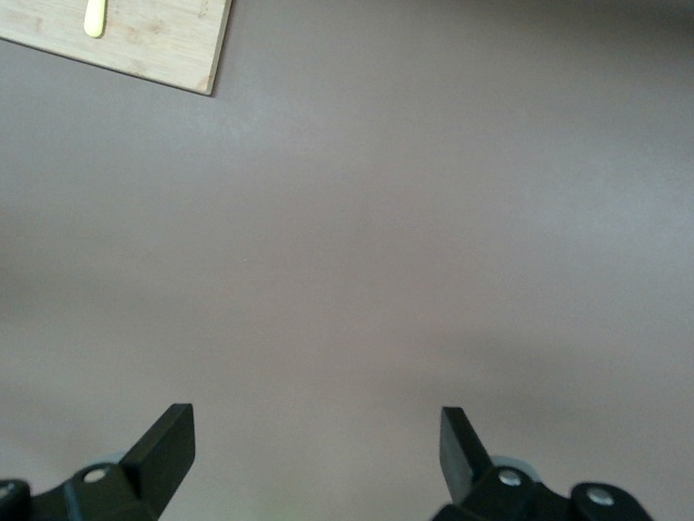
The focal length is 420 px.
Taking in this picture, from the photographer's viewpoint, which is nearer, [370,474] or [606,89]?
[606,89]

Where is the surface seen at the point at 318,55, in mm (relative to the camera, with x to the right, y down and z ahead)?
(-41, -270, 547)

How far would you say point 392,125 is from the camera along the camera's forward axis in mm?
555

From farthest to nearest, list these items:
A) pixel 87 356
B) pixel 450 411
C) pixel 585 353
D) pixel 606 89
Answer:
pixel 87 356 > pixel 585 353 > pixel 606 89 > pixel 450 411

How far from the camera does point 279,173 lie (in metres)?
0.572

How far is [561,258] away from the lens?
0.568 meters

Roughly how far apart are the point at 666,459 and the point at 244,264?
2.174 feet

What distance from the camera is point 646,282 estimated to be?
1.852ft

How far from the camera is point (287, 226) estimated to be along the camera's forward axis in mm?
582

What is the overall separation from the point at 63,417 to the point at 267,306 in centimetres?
37.3

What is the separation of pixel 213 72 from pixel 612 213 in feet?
1.844

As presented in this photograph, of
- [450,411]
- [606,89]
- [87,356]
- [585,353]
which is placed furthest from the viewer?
[87,356]

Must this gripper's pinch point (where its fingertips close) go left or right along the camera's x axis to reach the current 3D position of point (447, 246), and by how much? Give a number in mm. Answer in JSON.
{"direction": "right", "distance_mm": 144}

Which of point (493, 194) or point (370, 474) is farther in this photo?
point (370, 474)

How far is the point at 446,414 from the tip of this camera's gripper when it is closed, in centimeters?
5.0

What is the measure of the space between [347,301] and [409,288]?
0.290 feet

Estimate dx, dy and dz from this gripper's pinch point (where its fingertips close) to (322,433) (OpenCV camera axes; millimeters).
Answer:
(-30, 196, 461)

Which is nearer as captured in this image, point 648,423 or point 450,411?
point 450,411

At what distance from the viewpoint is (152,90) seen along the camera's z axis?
22.19 inches

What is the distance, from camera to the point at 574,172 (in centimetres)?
55.0

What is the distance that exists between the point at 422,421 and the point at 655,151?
18.98 inches

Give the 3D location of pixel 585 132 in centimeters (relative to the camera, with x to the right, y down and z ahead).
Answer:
(30.7, -16.8, 54.3)

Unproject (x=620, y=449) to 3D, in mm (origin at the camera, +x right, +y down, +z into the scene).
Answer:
(390, 270, 597)

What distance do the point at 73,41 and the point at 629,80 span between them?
72.8 cm

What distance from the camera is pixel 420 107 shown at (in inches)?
21.64

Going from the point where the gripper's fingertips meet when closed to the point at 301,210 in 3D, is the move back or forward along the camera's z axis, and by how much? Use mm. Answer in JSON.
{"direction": "forward", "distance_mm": 414}

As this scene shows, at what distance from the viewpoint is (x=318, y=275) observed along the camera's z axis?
590 mm
